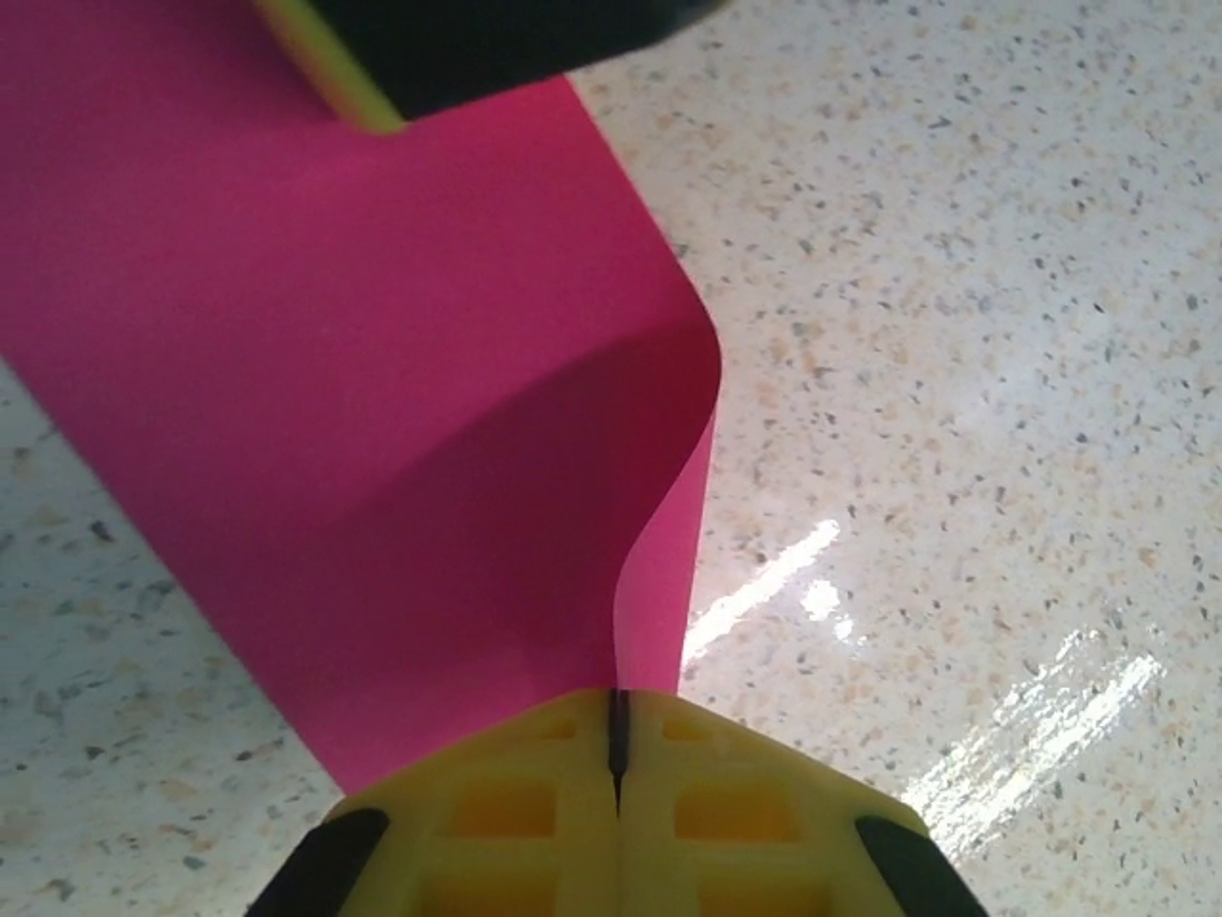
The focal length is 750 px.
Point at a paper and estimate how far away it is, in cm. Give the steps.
Position in the image: (388, 383)
Opposite edges: (35, 394), (715, 394)
Apparent span = 715 - 35 = 680 px
True span ≈ 10.7 cm
Distance from the camera = focal length × true span / apparent span = 750 × 10.7 / 680 = 11.8 cm
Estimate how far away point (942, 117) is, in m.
0.152
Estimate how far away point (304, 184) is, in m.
0.115
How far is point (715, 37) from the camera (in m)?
0.136
